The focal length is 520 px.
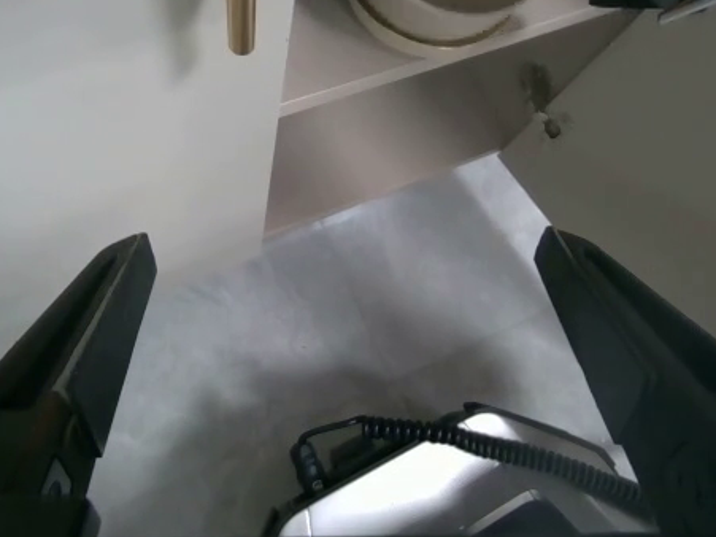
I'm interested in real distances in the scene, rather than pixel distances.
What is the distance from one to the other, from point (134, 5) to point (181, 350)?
556 mm

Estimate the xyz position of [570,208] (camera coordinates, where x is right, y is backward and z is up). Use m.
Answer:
(0.279, -0.710, 0.079)

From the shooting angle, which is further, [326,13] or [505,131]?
[505,131]

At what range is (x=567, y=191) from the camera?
70.1 cm

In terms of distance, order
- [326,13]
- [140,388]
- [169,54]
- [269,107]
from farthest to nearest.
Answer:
[140,388] → [326,13] → [269,107] → [169,54]

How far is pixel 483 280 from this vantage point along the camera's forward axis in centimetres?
82.6

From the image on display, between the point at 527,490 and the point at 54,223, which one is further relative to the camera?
the point at 527,490

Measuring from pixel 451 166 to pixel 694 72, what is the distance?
287 mm

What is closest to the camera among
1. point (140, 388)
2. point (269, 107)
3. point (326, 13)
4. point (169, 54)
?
point (169, 54)

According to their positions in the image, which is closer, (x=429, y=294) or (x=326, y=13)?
(x=326, y=13)

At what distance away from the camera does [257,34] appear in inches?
9.82

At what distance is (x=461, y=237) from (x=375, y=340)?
0.217 m

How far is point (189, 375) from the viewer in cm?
68.3

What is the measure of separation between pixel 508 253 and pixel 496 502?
448 millimetres

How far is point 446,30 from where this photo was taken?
0.408m

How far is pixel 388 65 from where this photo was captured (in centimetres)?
43.1

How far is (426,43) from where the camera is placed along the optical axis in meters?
0.423

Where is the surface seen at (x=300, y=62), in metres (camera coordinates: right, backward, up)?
(-0.046, -0.407, 0.163)

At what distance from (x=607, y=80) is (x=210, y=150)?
45.5 cm

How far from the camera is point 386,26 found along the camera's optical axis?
0.410 metres

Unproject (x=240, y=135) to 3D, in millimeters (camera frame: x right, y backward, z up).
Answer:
(-78, -338, 88)

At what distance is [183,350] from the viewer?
2.249ft

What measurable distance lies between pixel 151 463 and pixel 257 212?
39.2cm
